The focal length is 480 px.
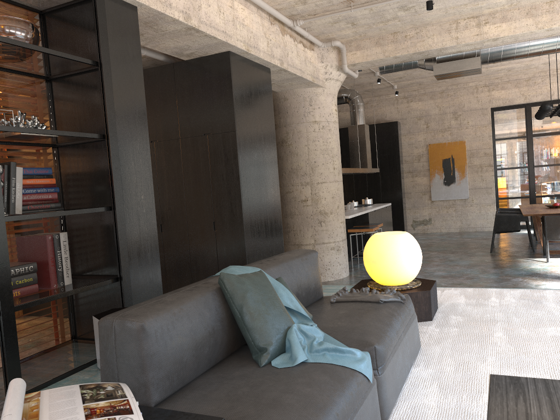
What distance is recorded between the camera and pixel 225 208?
5299 millimetres

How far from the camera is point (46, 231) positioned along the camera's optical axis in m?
3.63

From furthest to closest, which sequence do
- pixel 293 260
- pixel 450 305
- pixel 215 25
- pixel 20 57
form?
pixel 215 25
pixel 450 305
pixel 20 57
pixel 293 260

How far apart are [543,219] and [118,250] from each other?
23.3ft

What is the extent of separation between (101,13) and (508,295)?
3.94 metres

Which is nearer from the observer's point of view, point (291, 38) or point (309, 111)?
point (291, 38)

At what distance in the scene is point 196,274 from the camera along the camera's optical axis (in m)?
5.53

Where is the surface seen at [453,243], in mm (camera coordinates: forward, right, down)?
(10746, 3848, 733)

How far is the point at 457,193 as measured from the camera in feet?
41.4

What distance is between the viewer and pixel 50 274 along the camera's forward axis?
10.5ft

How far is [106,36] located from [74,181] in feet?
3.60

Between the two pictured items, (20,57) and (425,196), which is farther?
(425,196)

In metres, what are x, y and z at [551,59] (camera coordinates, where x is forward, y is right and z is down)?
(10.37, 5.80, -3.21)

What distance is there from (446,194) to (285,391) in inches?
470

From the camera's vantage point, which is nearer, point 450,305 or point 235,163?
point 450,305

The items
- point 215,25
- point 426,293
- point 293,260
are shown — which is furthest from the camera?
point 215,25

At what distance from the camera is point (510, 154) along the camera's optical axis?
12.3 m

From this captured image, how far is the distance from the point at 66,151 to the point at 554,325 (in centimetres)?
372

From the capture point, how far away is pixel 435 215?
12925 mm

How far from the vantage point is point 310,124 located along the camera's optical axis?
7.51 metres

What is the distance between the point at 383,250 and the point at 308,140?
4.08 meters

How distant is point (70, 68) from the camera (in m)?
3.52

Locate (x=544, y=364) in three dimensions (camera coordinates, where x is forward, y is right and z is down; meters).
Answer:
(2.67, 1.46, 0.85)
